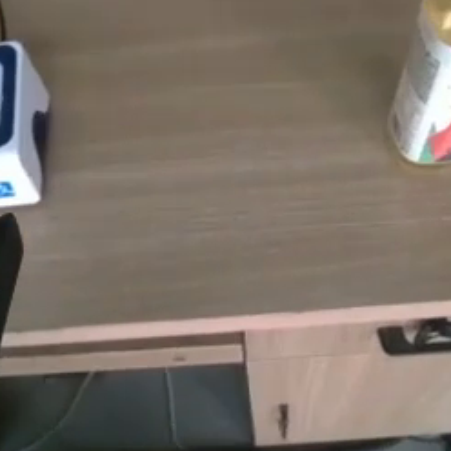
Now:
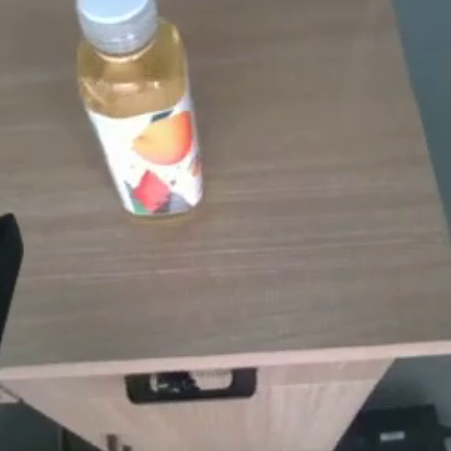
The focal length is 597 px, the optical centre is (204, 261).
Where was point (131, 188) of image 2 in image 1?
[434, 132]
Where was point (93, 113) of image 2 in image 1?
[447, 48]
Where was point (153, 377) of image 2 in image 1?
[410, 329]
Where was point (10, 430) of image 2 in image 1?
[126, 413]
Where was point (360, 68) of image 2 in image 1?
out of view
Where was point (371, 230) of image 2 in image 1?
out of view
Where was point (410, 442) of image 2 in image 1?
out of view
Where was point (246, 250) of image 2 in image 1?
out of view
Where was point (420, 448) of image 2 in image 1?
out of view
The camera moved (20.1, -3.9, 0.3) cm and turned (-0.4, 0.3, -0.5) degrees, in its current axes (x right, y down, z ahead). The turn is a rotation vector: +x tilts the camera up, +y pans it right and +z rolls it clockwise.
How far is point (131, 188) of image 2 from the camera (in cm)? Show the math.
Same point in image 1: (434, 132)
Lens distortion: small
Corrected for the turn = (434, 132) rotated by (0.4, -0.3, 0.5) degrees = (432, 130)
Disparity in x = 432 − 131 = 301 px
Pixels from centre = 432 − 204 = 228 px
Depth = (focal length × move right − pixels from centre × move ahead) ÷ disparity = (597 × 20.1 − 228 × 0.3) ÷ 301 = (11999.7 − 68.4) ÷ 301 = 11931.3 ÷ 301 = 39.6 cm
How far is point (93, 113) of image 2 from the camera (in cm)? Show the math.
Same point in image 1: (447, 48)
Lens distortion: small
Corrected for the turn = (447, 48) rotated by (0.4, -0.3, 0.5) degrees = (446, 46)
Disparity in x = 446 − 93 = 353 px
Pixels from centre = 446 − 204 = 242 px
Depth = (focal length × move right − pixels from centre × move ahead) ÷ disparity = (597 × 20.1 − 242 × 0.3) ÷ 353 = (11999.7 − 72.6) ÷ 353 = 11927.1 ÷ 353 = 33.8 cm
